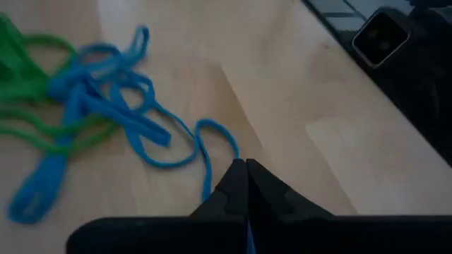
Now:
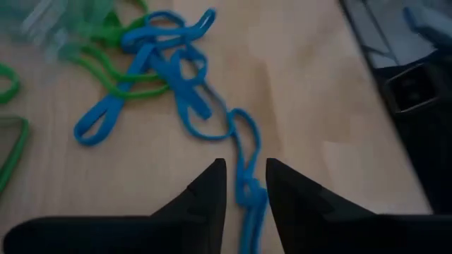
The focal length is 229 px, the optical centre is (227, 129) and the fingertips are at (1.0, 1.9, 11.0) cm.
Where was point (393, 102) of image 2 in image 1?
[365, 61]
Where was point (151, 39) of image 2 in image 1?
[82, 78]
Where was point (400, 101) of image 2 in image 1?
[371, 56]
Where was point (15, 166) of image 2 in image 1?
out of view
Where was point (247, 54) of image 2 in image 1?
[197, 60]
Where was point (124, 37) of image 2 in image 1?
[50, 86]
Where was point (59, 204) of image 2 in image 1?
out of view
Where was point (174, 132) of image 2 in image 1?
[133, 170]
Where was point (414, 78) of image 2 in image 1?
[376, 28]
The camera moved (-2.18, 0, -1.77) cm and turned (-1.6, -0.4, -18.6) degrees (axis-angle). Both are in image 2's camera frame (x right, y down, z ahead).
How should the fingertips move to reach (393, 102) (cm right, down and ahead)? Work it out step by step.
In image 1: (365, 61)
Lens distortion: small
Without the rotation = (365, 61) rotated by (1.6, 0.4, 18.6) degrees = (384, 102)
Parallax in x = 384 - 393 = -9 px, too small to triangulate
Depth ≈ 25.6 cm
Right of the camera = (x - centre x) · depth / focal length = (393 - 227) · 25.6 / 229 = 18.6 cm
Down from the camera = (y - centre y) · depth / focal length = (102 - 129) · 25.6 / 229 = -3.0 cm
Offset = (right, down, depth) - fingertips = (18.6, -3.0, 25.6) - (1.0, 1.9, 11.0) = (17.6, -4.9, 14.6) cm
Is that point where the fingertips would close? no
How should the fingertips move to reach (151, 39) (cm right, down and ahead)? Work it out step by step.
In image 1: (82, 78)
Lens distortion: small
Without the rotation = (82, 78) rotated by (1.6, 0.4, 18.6) degrees = (108, 28)
Parallax in x = 108 - 151 = -43 px
Pixels from centre = 108 - 227 = -119 px
Depth = (focal length · move right - pixels from centre · move ahead) / parallax = (229 · (-2.18) - (-119) · (-1.77)) / (-43) = (-499.22 - 210.63) / (-43) = -709.85 / (-43) = 16.5 cm
Right of the camera = (x - centre x) · depth / focal length = (151 - 227) · 16.5 / 229 = -5.5 cm
Down from the camera = (y - centre y) · depth / focal length = (39 - 129) · 16.5 / 229 = -6.5 cm
Offset = (right, down, depth) - fingertips = (-5.5, -6.5, 16.5) - (1.0, 1.9, 11.0) = (-6.5, -8.4, 5.5) cm
Is that point where the fingertips would close? no
